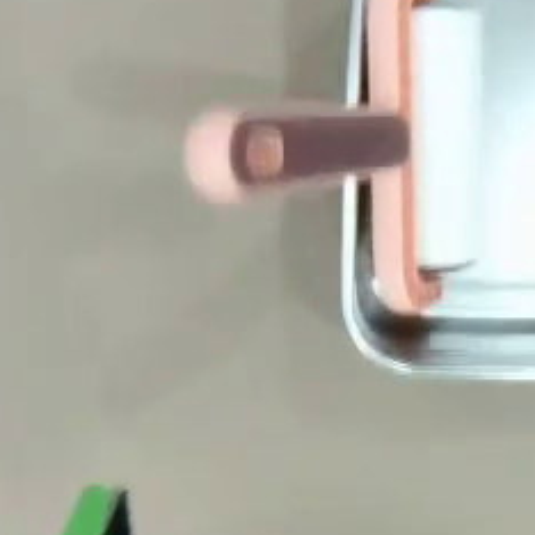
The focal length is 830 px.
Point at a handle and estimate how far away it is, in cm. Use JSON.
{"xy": [243, 154], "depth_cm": 21.3}
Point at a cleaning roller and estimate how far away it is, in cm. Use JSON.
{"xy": [410, 142], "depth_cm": 30.6}
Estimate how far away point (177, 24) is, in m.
0.35
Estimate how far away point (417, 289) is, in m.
0.32
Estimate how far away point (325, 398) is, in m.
0.38
